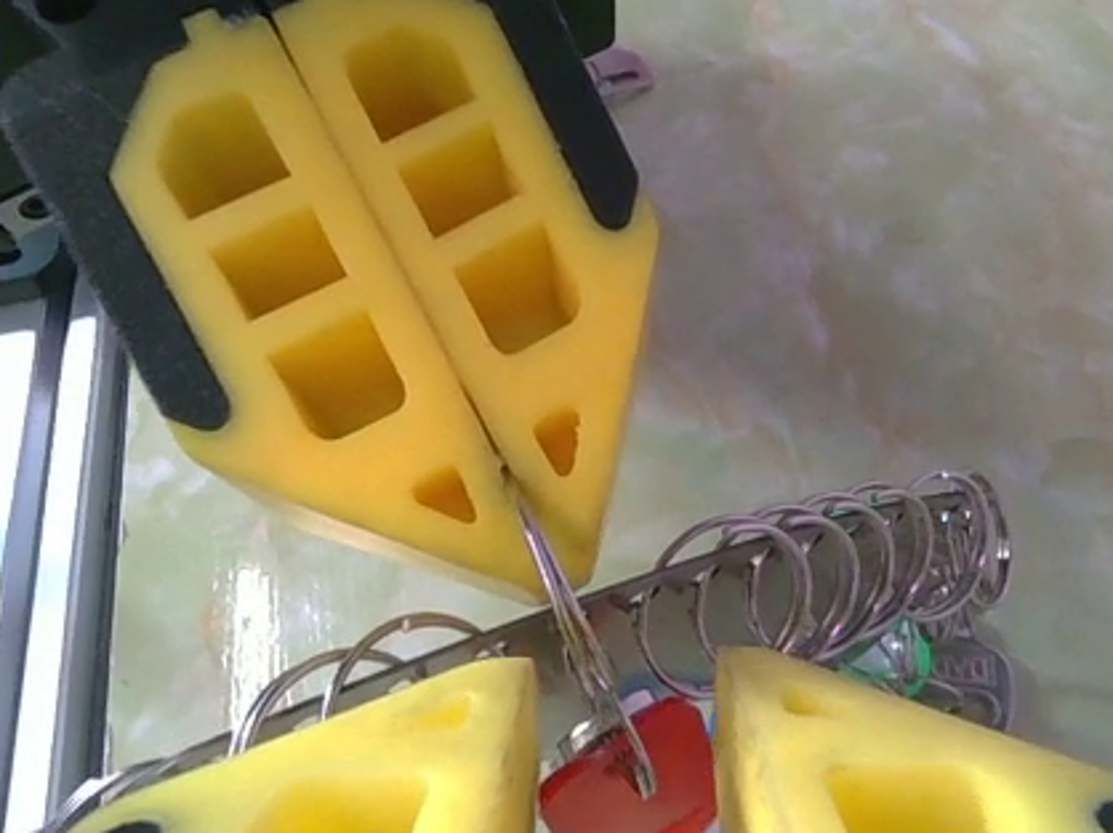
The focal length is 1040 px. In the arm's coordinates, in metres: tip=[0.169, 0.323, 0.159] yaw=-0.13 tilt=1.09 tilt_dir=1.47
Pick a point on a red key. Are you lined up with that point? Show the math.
Red key: pixel (613, 829)
Going straight down, the gripper lands at: (643, 777)
Offset right in the picture ≈ -0.003 m
Offset up in the picture ≈ -0.004 m
Picture right, in the arm's axes = (cos(yaw), sin(yaw)) = (cos(-0.13), sin(-0.13)) = (0.992, -0.130)
Picture up, in the arm's axes = (-sin(yaw), cos(yaw)) = (0.130, 0.992)
Move = offset right · picture right + offset up · picture up = -0.003 · (0.992, -0.130) + (-0.004) · (0.130, 0.992) = (-0.003, -0.004) m
Goal = tip + move = (0.169, 0.323) + (-0.003, -0.004) = (0.166, 0.319) m
Distance to move = √((-0.003)² + (-0.004)²) = 0.005 m
Lined up (within 0.02 m)? 0.005 < 0.02, so yes
